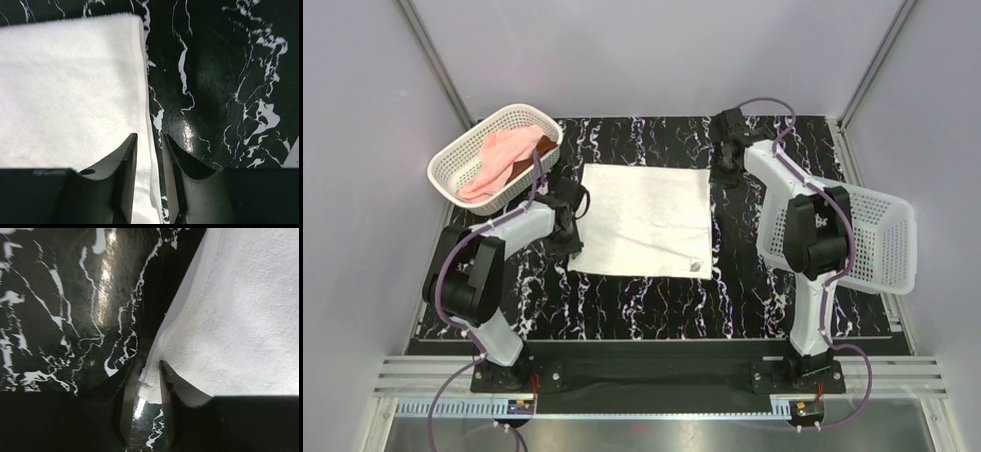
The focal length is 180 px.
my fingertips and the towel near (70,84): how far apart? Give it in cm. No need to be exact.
13 cm
